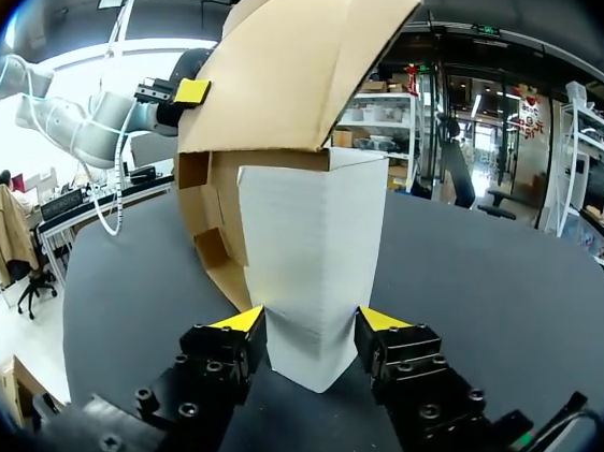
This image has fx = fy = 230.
Prompt: closer one? point x=198, y=292 / the lid at x=290, y=58
(a) the lid at x=290, y=58
(b) point x=198, y=292
Response: (a) the lid at x=290, y=58

Prompt: closer one? point x=357, y=420 / point x=404, y=114
(a) point x=357, y=420
(b) point x=404, y=114
Response: (a) point x=357, y=420

Prompt: closer one? point x=373, y=399 / point x=201, y=372
(a) point x=201, y=372
(b) point x=373, y=399
Response: (a) point x=201, y=372

Prompt: closer one? point x=197, y=110 / the stand at x=311, y=262
(a) the stand at x=311, y=262
(b) point x=197, y=110
Response: (a) the stand at x=311, y=262

Prompt: What's the length of the vector from the lid at x=290, y=58 to the stand at x=311, y=262?
(a) 0.090 m
(b) 0.052 m
(c) 0.158 m
Response: (a) 0.090 m

Prompt: how far point x=197, y=110 from point x=198, y=292
(a) 0.083 m
(b) 0.179 m
(c) 0.390 m
(d) 0.038 m
Response: (b) 0.179 m

